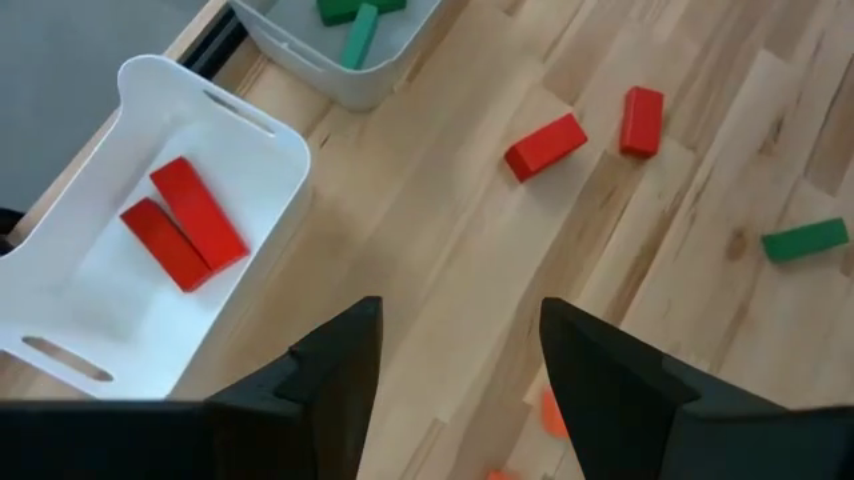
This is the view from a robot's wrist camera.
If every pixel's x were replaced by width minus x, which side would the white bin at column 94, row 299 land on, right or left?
right
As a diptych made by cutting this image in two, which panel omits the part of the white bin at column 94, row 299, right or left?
right
